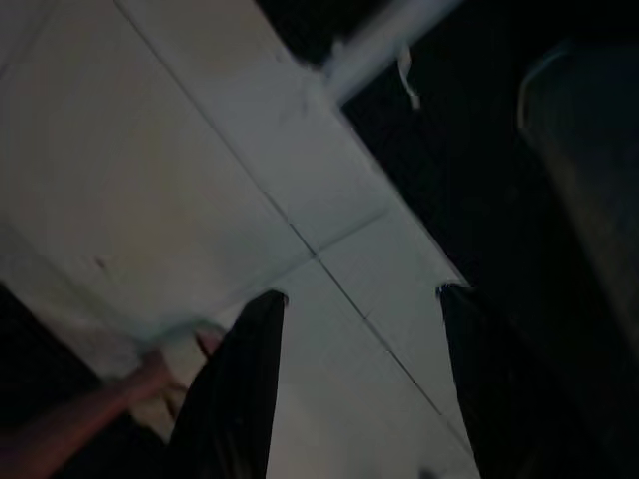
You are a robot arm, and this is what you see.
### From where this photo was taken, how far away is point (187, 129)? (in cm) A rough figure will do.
roughly 68 cm

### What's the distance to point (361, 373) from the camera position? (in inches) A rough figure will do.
roughly 31 in

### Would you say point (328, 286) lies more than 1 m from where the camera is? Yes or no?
no

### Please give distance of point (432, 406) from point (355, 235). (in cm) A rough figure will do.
roughly 37 cm

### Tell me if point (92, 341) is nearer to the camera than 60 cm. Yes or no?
no

